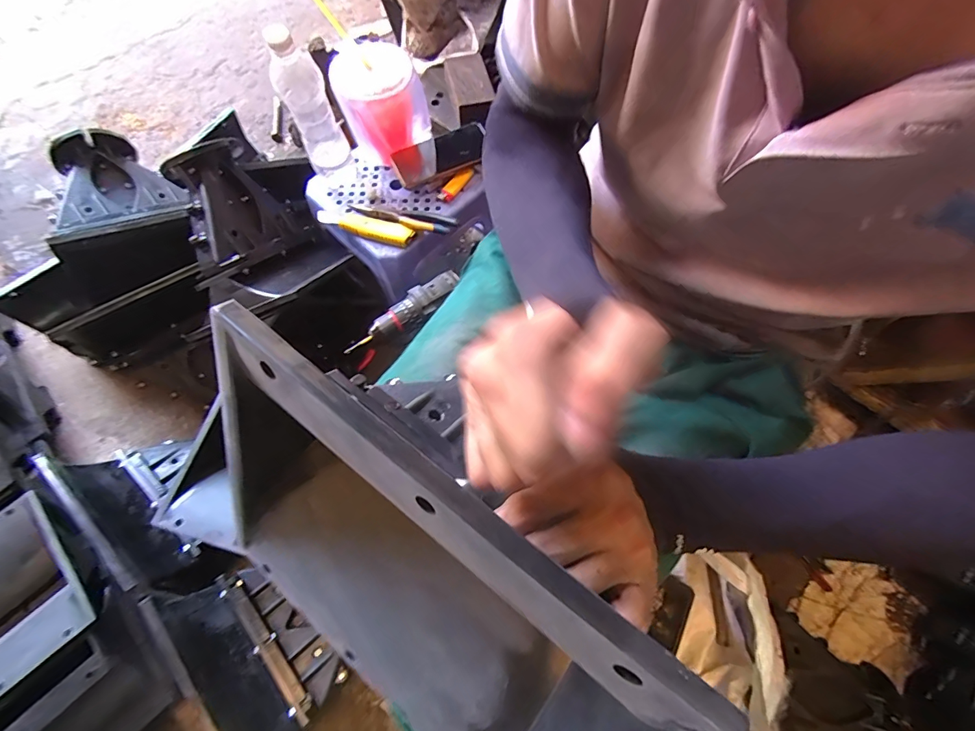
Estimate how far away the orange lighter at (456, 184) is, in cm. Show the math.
Edges: (474, 166), (440, 200)
Real size across the view ≈ 7.6 cm
Apparent size = √((474 - 440)² + (200 - 166)²) = 48 px
Focal length ≈ 420 px
Depth = focal length × real size / apparent size = 420 × 7.6 / 48 = 66.5 cm
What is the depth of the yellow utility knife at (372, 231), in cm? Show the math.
Edges: (316, 215), (413, 238)
Real size across the view ≈ 15.0 cm
Apparent size = √((413 - 316)² + (238 - 215)²) = 100 px
Depth = focal length × real size / apparent size = 420 × 15.0 / 100 = 63.0 cm
